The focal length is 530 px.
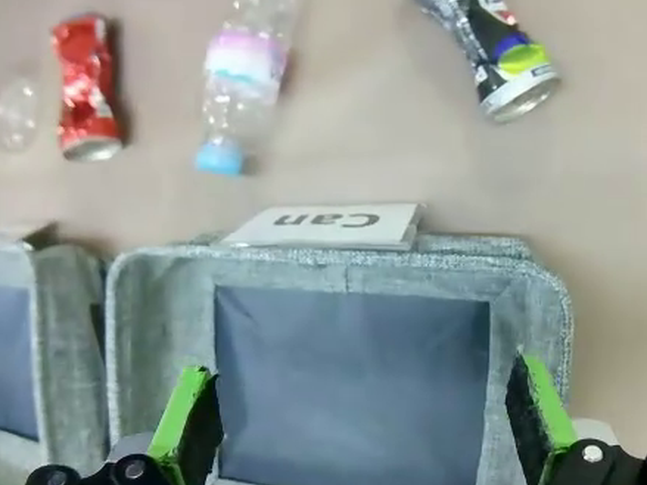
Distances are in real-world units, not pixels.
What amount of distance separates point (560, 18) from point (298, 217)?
0.754 feet

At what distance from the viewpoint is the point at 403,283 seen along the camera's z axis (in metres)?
0.355

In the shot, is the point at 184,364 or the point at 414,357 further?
the point at 184,364

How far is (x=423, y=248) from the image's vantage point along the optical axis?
11.72 inches

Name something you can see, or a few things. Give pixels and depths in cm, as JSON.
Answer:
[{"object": "small plastic bottle", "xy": [240, 59], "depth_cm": 34.1}, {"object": "shiny red crushed can", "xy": [86, 89], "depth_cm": 40.4}, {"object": "black can", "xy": [479, 19], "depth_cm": 29.8}]

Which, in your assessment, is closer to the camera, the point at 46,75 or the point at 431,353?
the point at 431,353

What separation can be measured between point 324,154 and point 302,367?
15.4 cm

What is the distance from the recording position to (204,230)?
41.1cm

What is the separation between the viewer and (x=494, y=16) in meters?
0.297

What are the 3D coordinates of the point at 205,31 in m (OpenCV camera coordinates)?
(-0.097, -0.170, 0.407)

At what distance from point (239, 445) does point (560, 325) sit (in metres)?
0.261

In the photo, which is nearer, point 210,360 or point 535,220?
point 535,220

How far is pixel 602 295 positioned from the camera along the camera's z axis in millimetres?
324

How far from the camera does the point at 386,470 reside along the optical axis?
1.193 feet

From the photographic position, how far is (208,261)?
1.272 feet

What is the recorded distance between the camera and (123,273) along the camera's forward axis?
337mm

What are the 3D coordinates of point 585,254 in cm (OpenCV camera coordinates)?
(17.3, 0.8, 32.6)

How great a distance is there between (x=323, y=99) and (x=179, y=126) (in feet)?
0.403
